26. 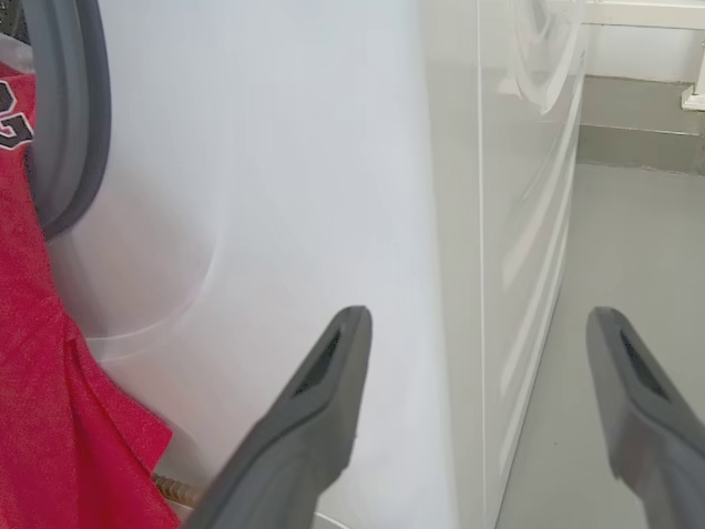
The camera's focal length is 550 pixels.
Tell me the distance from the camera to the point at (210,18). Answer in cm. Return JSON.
{"result_cm": 17.0}
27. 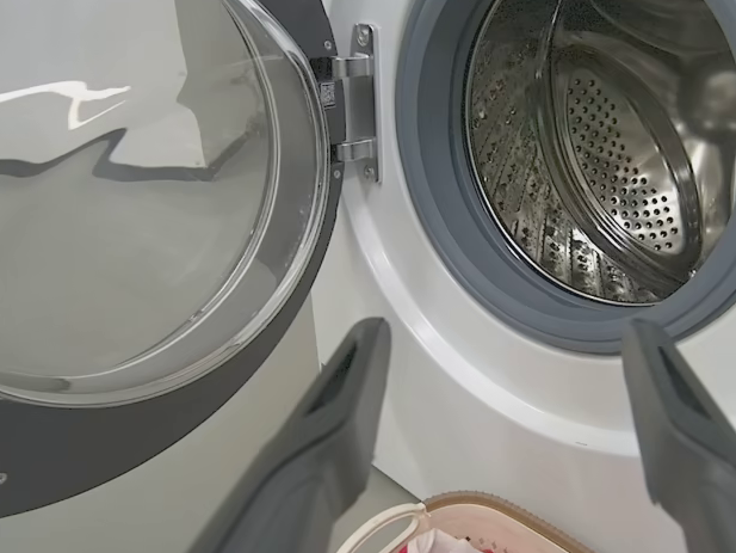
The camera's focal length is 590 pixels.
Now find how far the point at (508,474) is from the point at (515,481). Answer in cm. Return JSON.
{"result_cm": 0.9}
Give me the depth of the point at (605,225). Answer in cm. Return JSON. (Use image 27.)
{"result_cm": 72.6}
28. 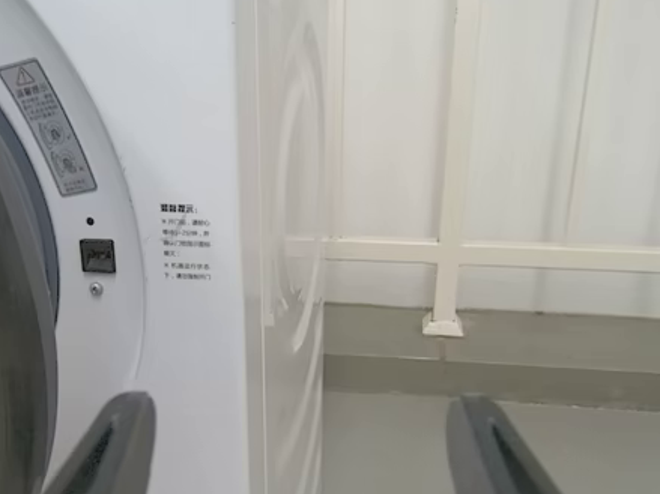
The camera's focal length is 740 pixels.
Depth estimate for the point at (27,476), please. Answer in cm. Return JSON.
{"result_cm": 35.5}
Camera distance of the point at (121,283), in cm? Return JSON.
{"result_cm": 45.2}
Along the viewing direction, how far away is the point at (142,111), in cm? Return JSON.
{"result_cm": 40.5}
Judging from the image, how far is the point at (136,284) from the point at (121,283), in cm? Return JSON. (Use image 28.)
{"result_cm": 1.0}
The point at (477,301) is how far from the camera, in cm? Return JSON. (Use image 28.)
{"result_cm": 141.7}
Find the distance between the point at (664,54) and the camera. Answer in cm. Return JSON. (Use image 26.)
{"result_cm": 82.3}
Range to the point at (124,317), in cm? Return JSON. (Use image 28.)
{"result_cm": 45.8}
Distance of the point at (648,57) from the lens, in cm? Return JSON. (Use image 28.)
{"result_cm": 123.1}
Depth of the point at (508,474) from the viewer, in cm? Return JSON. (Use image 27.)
{"result_cm": 53.0}
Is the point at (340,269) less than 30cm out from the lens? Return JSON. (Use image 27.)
{"result": false}
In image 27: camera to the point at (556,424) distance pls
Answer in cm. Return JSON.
{"result_cm": 47.7}
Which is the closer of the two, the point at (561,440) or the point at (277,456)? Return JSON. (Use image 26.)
{"result": "point at (277,456)"}
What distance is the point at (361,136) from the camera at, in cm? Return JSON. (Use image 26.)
{"result_cm": 15.6}
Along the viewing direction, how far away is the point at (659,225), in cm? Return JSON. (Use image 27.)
{"result_cm": 69.9}
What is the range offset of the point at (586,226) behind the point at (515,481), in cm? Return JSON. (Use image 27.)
{"result_cm": 20.6}
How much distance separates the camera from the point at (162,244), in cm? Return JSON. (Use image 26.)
{"result_cm": 25.8}
